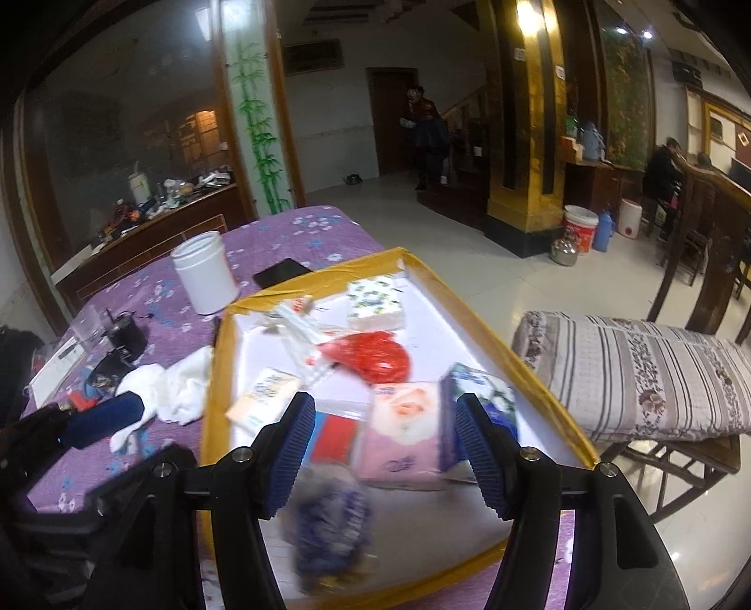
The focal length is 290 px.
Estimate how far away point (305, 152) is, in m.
3.731
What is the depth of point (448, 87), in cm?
353.1
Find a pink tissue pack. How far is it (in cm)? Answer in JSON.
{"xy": [404, 434], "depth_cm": 16.6}
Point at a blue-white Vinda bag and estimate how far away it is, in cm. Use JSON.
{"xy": [331, 521], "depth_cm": 12.3}
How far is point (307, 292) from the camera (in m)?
0.328
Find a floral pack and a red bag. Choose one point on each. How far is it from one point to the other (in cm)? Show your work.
Floral pack: pixel (376, 308), depth ≈ 27.6 cm
Red bag: pixel (371, 354), depth ≈ 21.9 cm
Difference across the image ≈ 3.8 cm
Depth difference = 27.6 − 21.9 = 5.7 cm
Total distance = √(difference across the image² + depth difference²) = √(3.8² + 5.7²) = 6.9 cm
